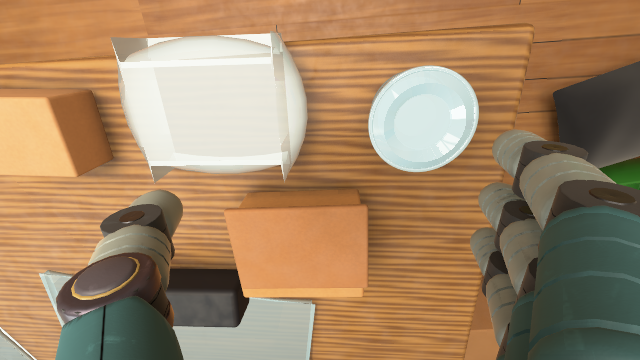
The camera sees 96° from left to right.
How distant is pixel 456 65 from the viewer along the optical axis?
454 mm

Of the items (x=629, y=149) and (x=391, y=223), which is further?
(x=629, y=149)

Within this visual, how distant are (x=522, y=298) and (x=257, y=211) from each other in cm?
36.5

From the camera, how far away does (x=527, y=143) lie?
151 mm

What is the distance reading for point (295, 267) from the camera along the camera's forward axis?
1.562ft

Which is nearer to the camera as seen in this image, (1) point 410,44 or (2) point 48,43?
(1) point 410,44

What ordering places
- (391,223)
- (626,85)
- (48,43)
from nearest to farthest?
(391,223)
(626,85)
(48,43)

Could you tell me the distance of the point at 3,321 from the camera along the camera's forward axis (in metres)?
0.790

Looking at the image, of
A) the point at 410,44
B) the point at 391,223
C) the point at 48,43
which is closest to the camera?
the point at 410,44

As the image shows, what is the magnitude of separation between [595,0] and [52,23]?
2.034 meters

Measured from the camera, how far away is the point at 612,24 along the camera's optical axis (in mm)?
1039

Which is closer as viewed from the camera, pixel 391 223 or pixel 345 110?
pixel 345 110

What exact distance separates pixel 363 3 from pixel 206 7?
590 mm

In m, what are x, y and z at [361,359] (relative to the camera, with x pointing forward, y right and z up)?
(0.767, 0.110, -0.477)

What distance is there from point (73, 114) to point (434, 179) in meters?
0.625

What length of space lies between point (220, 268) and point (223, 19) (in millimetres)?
942

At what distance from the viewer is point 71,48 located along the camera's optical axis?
118.6 cm

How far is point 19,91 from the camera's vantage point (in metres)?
0.478

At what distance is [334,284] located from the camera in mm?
487

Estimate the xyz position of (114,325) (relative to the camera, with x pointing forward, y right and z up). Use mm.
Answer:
(97, -69, -49)

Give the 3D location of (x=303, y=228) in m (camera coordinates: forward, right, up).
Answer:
(0.442, -0.025, -0.074)

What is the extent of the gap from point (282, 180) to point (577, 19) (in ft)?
4.101

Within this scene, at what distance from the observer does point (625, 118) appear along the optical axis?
1.002 meters
